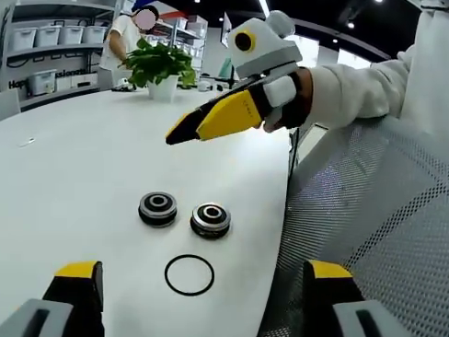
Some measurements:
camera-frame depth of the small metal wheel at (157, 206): 20 cm
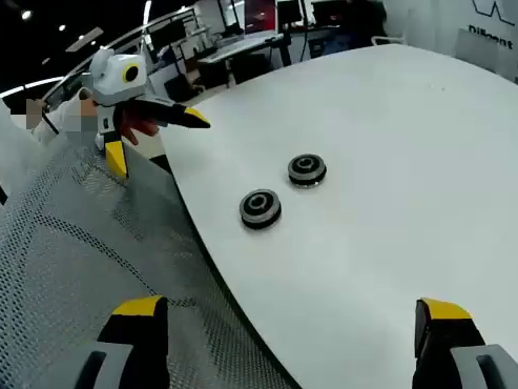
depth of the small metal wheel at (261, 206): 22 cm
